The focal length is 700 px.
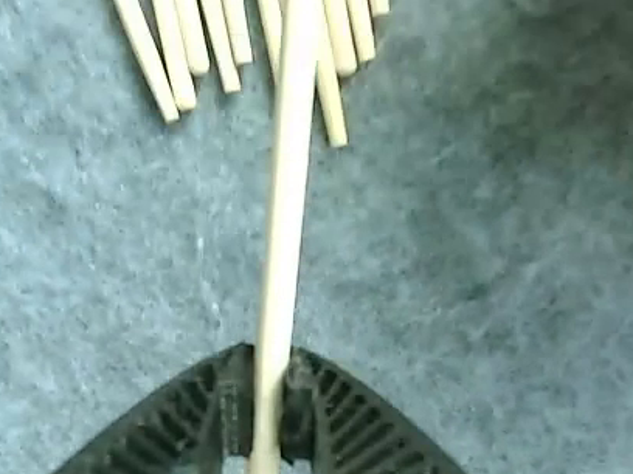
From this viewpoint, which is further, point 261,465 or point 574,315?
point 574,315

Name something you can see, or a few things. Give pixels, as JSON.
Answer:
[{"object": "single chopstick", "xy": [290, 141]}]

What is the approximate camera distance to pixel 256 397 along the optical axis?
4.83 inches

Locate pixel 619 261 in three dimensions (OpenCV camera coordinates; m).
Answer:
(0.081, 0.006, 0.188)

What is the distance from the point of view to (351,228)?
0.185 metres

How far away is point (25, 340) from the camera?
18.4 centimetres

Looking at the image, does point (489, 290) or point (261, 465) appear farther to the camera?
point (489, 290)

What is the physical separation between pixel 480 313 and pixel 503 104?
56 millimetres

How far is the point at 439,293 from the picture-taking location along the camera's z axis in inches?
7.36

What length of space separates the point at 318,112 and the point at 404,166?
2.7 cm

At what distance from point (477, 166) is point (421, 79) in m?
0.027

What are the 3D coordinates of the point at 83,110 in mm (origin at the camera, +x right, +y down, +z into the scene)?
(-61, -33, 181)

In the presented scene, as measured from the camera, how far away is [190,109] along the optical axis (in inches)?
7.11

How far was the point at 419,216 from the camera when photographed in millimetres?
186

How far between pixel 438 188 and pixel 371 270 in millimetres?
28

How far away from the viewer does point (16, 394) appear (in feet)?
0.603

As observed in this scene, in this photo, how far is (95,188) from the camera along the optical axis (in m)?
0.183
